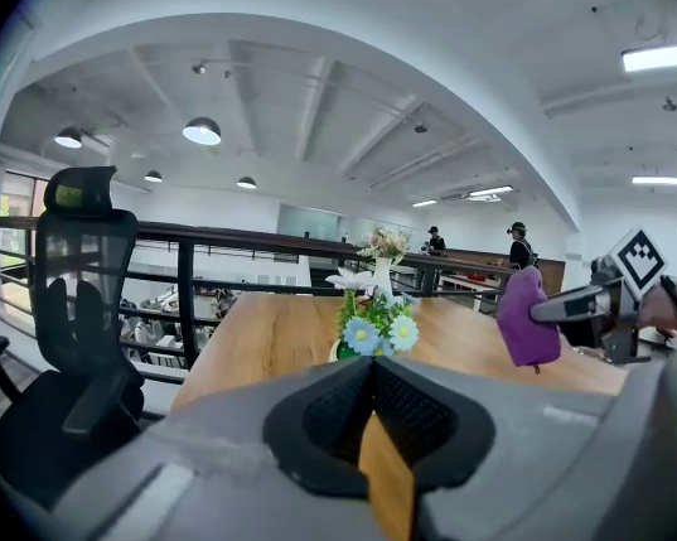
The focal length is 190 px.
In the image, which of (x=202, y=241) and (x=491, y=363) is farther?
(x=202, y=241)

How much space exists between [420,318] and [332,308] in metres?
0.325

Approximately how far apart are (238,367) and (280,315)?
252mm

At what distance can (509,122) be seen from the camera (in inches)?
41.83

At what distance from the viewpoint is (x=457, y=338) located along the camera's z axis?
493 millimetres

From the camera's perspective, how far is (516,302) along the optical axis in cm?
19.7

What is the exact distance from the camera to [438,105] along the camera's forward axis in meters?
0.982

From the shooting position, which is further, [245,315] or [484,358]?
[245,315]

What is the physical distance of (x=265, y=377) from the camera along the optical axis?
297 millimetres

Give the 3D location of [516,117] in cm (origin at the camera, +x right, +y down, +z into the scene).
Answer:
(182.4, -162.1, 111.5)

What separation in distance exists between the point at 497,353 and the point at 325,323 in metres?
0.493

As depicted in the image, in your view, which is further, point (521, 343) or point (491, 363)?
point (491, 363)

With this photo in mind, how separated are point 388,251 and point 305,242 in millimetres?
399

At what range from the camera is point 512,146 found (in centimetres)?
108.6

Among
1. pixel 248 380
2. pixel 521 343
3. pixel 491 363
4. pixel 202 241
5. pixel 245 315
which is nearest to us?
pixel 521 343

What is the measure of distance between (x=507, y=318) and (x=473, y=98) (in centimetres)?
171.0

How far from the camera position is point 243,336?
1.363ft

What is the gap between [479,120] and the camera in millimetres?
971

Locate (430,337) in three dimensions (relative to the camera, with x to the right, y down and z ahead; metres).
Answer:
(0.262, 0.198, 0.497)

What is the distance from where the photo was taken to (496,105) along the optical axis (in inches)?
39.18

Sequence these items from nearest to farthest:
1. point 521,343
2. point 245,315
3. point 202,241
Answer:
point 521,343, point 245,315, point 202,241

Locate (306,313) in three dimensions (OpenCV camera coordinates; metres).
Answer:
(-0.101, 0.136, 0.603)

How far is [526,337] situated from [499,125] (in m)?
1.897
